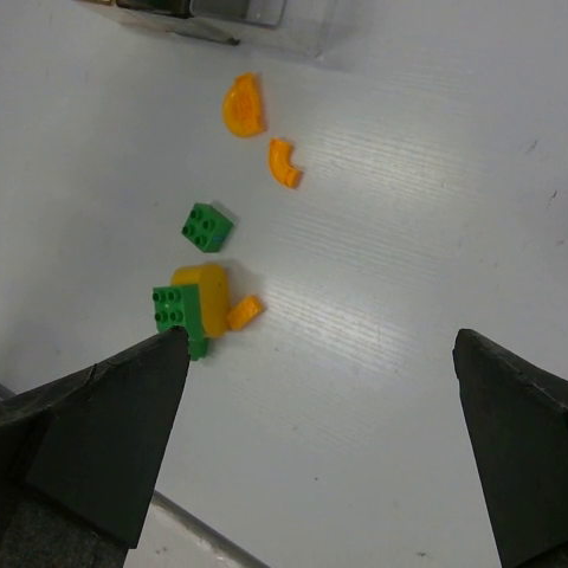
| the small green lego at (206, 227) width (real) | 3.6 cm |
